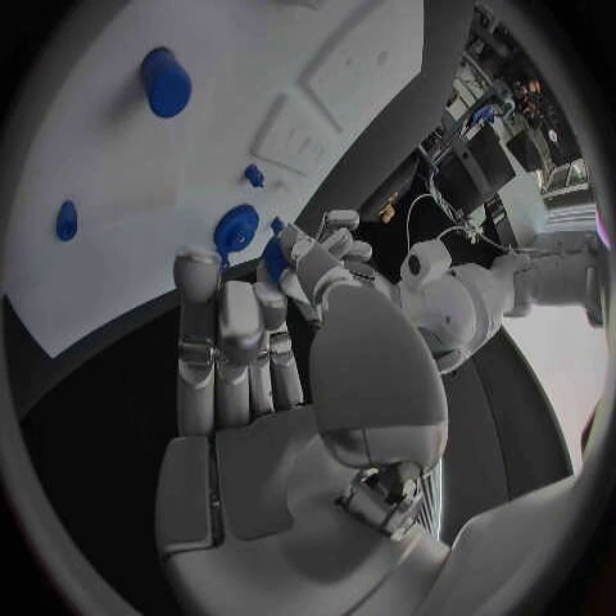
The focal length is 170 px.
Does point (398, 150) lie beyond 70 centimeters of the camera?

No.

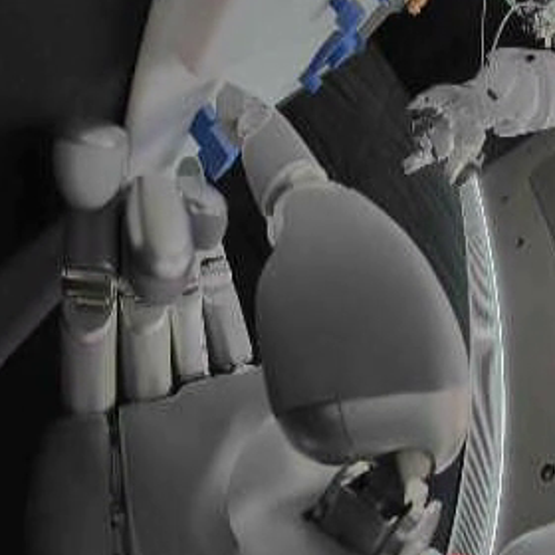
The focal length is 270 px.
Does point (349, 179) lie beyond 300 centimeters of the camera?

No.

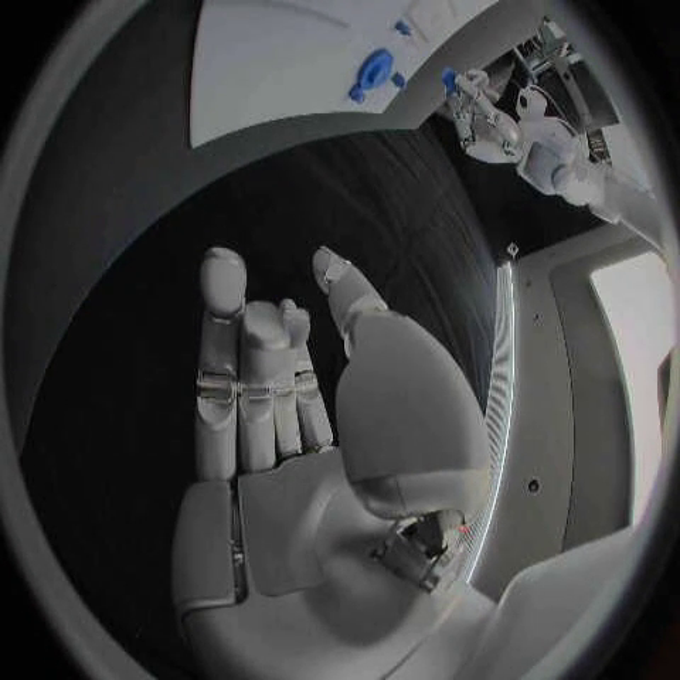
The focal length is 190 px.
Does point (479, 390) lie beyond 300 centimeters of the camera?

No.

